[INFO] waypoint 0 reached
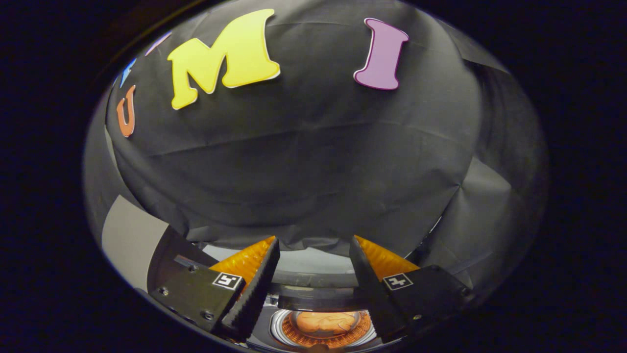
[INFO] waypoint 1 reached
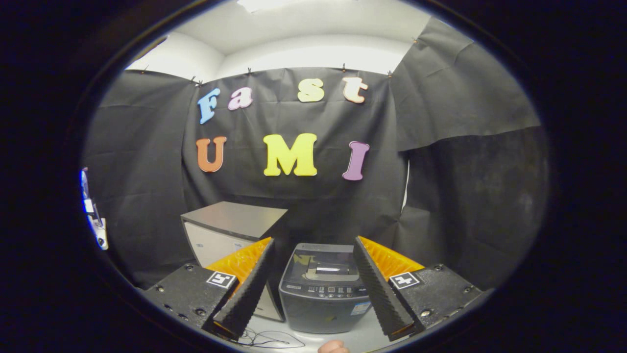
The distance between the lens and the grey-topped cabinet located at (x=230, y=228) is 0.453 metres.
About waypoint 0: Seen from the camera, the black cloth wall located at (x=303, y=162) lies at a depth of 0.479 metres.
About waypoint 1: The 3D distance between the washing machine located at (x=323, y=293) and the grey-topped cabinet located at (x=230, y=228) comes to 0.419 metres.
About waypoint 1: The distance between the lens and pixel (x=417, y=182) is 0.831 metres.
